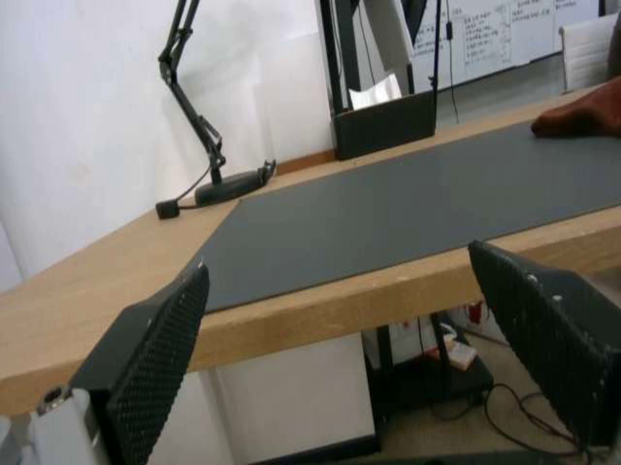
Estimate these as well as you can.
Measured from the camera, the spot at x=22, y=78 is 865 mm away.
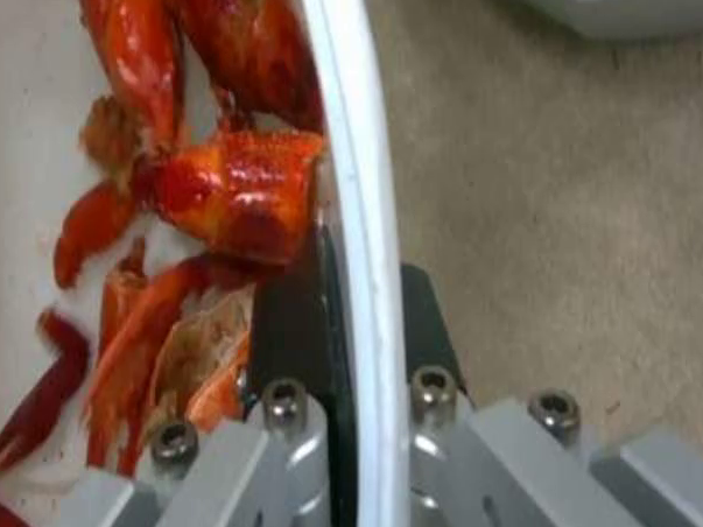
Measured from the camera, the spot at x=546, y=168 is 743 mm away.
